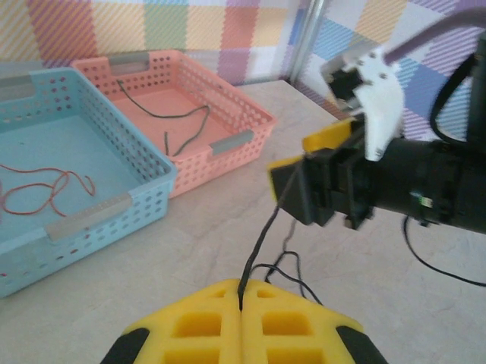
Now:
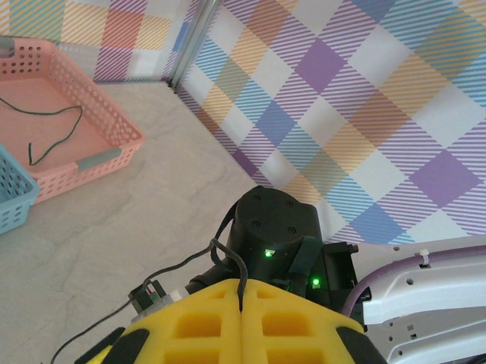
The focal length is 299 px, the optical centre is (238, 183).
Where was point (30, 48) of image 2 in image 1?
[161, 59]
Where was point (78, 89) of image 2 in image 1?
[204, 88]
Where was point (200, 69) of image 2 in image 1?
[320, 57]
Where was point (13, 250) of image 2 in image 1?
[156, 242]
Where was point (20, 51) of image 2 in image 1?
[153, 64]
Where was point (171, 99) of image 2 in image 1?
[293, 93]
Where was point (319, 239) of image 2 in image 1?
moved
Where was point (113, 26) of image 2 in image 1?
[230, 25]
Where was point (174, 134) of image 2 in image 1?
[302, 125]
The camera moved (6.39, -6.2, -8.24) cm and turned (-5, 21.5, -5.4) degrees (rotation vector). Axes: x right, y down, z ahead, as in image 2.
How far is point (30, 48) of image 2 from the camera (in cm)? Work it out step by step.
Match in image 1: (161, 59)
Lens distortion: small
With the camera's turn undone = (161, 59) rotated by (5, -21.5, 5.4) degrees = (31, -15)
Parallax in y = -15 - 48 = -63 px
Pixels from centre = -15 - 183 = -198 px
Depth = (focal length * move down - pixels from centre * move ahead) / parallax = (299 * (-6.2) - (-198) * (-8.24)) / (-63) = (-1853.8 - 1631.52) / (-63) = -3485.32 / (-63) = 55.3 cm
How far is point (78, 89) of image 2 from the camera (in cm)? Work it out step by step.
Match in image 1: (204, 88)
Lens distortion: small
With the camera's turn undone = (204, 88) rotated by (5, -21.5, 5.4) degrees = (88, 35)
Parallax in y = 35 - 89 = -54 px
Pixels from centre = 35 - 183 = -148 px
Depth = (focal length * move down - pixels from centre * move ahead) / parallax = (299 * (-6.2) - (-148) * (-8.24)) / (-54) = (-1853.8 - 1219.52) / (-54) = -3073.32 / (-54) = 56.9 cm
